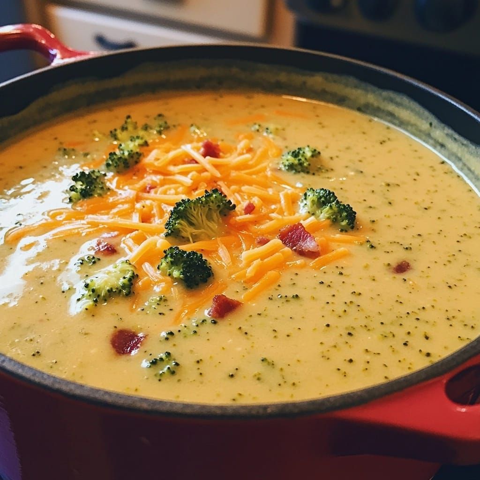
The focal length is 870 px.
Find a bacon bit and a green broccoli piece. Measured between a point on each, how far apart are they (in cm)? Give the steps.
Bacon bit: at (299, 240), depth ≈ 39.6 cm
Green broccoli piece: at (198, 216), depth ≈ 39.3 cm
Difference across the image ≈ 4.7 cm
Depth difference = 39.6 − 39.3 = 0.3 cm
Distance = √(difference across the image² + depth difference²) = √(4.7² + 0.3²) = 4.7 cm
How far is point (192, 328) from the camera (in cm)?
35.7
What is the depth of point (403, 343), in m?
0.356
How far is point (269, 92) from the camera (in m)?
0.536
